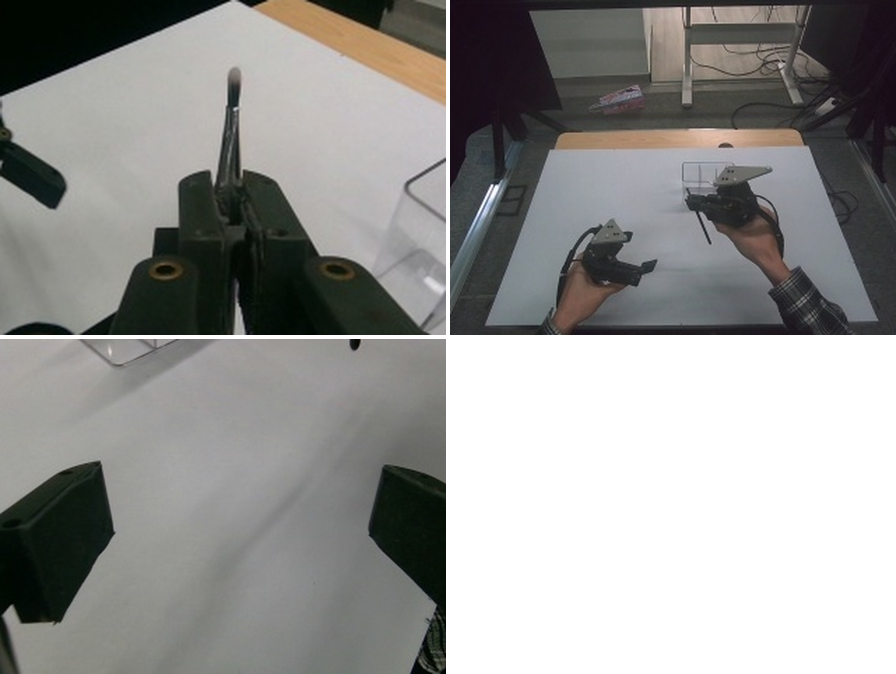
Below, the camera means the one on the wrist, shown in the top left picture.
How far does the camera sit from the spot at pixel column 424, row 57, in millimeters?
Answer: 507 mm or so.
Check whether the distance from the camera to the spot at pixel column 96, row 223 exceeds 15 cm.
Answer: yes
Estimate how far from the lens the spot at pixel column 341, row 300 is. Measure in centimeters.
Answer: The spot at pixel column 341, row 300 sits about 6.4 cm away.
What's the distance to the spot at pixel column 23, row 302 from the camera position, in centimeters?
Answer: About 28.1 cm from the camera.
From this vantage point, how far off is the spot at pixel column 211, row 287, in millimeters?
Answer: About 79 mm from the camera.
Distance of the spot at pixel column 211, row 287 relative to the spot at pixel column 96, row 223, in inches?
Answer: Approximately 10.7 in.
